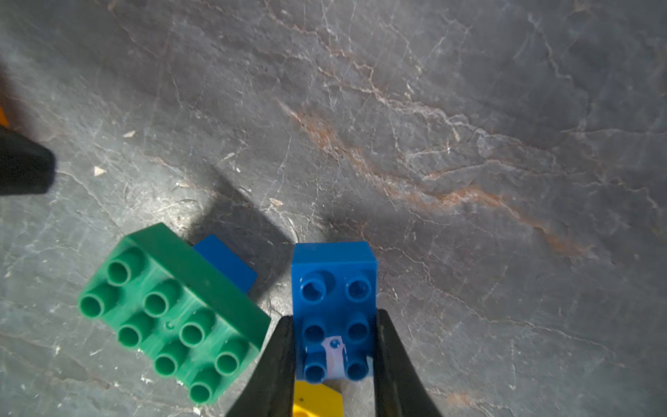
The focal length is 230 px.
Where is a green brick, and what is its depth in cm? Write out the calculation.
Pixel: (177, 311)
Endpoints: (108, 257), (245, 367)
Size in the image = √((245 - 108)² + (367 - 257)²) = 176 px
True size ≈ 6.1 cm
Distance = focal length × true size / size in the image = 230 × 6.1 / 176 = 8.0 cm
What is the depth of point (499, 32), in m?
0.11
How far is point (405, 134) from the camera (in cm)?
11.5
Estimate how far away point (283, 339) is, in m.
0.08
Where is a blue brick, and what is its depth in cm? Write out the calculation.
Pixel: (334, 270)
Endpoints: (293, 313), (375, 311)
Size in the image = √((375 - 293)² + (313 - 311)²) = 82 px
True size ≈ 3.1 cm
Distance = focal length × true size / size in the image = 230 × 3.1 / 82 = 8.7 cm
